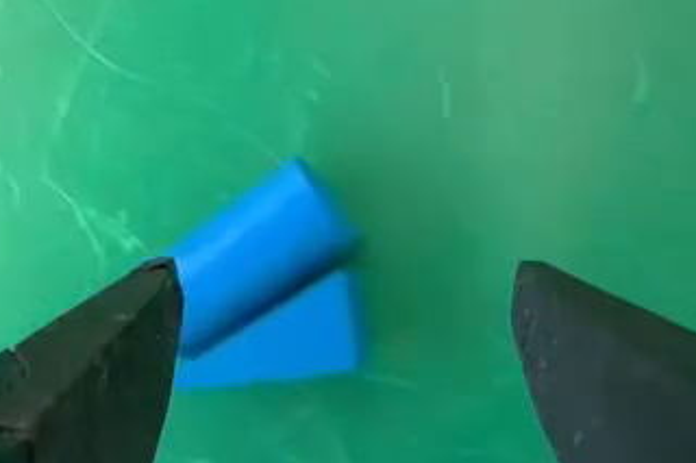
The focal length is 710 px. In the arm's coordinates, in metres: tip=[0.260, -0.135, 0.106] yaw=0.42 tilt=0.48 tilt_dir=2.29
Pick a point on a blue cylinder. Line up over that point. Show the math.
Blue cylinder: pixel (281, 238)
Spot straight below the gripper: (374, 267)
Offset right in the image ≈ -0.025 m
Offset up in the image ≈ 0.009 m
Image right, in the arm's axes = (cos(yaw), sin(yaw)) = (cos(0.42), sin(0.42)) = (0.913, 0.408)
Image up, in the arm's axes = (-sin(yaw), cos(yaw)) = (-0.408, 0.913)
Move = offset right · image right + offset up · image up = -0.025 · (0.913, 0.408) + 0.009 · (-0.408, 0.913) = (-0.026, -0.002) m
Goal = tip + move = (0.260, -0.135) + (-0.026, -0.002) = (0.234, -0.137) m
Distance to move = √((-0.026)² + (-0.002)²) = 0.026 m
Lined up already (within 0.02 m)? 0.026 ≥ 0.02, so no
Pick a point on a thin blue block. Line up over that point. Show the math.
Thin blue block: pixel (301, 344)
Spot straight below the gripper: (374, 267)
Offset right in the image ≈ -0.019 m
Offset up in the image ≈ -0.021 m
Image right, in the arm's axes = (cos(yaw), sin(yaw)) = (cos(0.42), sin(0.42)) = (0.913, 0.408)
Image up, in the arm's axes = (-sin(yaw), cos(yaw)) = (-0.408, 0.913)
Move = offset right · image right + offset up · image up = -0.019 · (0.913, 0.408) + (-0.021) · (-0.408, 0.913) = (-0.009, -0.027) m
Goal = tip + move = (0.260, -0.135) + (-0.009, -0.027) = (0.251, -0.162) m
Distance to move = √((-0.009)² + (-0.027)²) = 0.028 m
Lined up already (within 0.02 m)? 0.028 ≥ 0.02, so no
